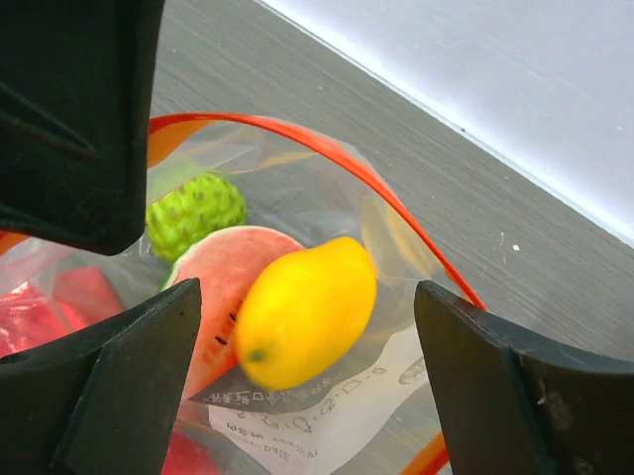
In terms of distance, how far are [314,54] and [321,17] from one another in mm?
65

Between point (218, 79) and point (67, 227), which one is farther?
point (218, 79)

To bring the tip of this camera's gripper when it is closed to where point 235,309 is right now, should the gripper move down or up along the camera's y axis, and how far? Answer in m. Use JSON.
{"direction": "down", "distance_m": 0.023}

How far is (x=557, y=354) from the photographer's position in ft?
0.25

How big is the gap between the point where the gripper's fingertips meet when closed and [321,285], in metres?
0.08

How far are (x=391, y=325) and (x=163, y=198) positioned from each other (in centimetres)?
21.0

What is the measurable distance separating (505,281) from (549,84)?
224mm

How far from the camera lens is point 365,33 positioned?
0.50m

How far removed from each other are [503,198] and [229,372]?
14.30 inches

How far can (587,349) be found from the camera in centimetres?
36.5

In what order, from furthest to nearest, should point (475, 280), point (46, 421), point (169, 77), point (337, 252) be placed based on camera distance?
point (169, 77) → point (475, 280) → point (337, 252) → point (46, 421)

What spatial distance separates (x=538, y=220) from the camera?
43.4 cm

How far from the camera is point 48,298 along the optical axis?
0.26 m

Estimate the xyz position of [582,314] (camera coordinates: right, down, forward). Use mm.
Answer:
(271, 72, 384)

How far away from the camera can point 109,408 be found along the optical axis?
84 millimetres

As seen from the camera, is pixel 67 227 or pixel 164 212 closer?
pixel 67 227

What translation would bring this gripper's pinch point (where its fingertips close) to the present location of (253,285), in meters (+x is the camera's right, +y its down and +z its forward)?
(-0.033, 0.009, 0.086)

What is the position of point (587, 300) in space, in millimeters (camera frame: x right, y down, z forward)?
(283, 60, 394)

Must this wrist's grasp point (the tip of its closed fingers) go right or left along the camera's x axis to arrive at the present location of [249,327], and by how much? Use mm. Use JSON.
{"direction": "left", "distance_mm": 32}

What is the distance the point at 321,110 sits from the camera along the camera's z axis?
17.64 inches

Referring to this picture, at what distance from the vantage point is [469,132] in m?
0.50

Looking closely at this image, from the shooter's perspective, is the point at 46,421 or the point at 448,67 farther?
the point at 448,67

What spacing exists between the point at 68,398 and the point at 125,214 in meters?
0.05

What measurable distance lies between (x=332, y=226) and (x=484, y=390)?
0.29 metres

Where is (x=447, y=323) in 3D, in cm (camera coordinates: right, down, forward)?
(4.0, 2.4, 11.4)

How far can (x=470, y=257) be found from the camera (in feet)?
1.28

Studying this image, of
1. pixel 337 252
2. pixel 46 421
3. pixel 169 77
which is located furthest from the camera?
pixel 169 77
